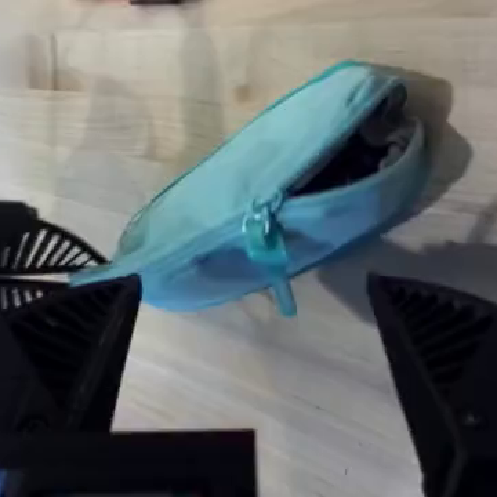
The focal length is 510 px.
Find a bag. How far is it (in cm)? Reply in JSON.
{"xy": [239, 239], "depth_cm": 21.6}
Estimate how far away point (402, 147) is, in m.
0.218
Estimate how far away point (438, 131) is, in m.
0.250
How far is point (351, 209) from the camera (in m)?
0.204
